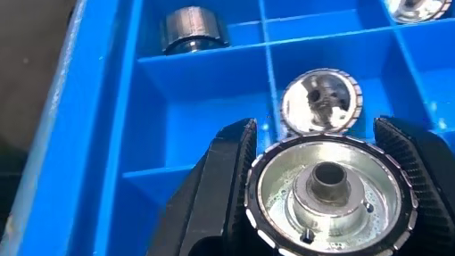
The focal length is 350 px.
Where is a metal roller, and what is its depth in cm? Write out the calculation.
Pixel: (330, 202)
Edges: (248, 218), (416, 218)
Span in the image = 416 - 248 = 168 px
True span ≈ 3.3 cm
Depth = focal length * true span / span in the image = 350 * 3.3 / 168 = 6.9 cm
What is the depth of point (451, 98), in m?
0.17
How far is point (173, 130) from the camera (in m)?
0.16
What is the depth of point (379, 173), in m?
0.08
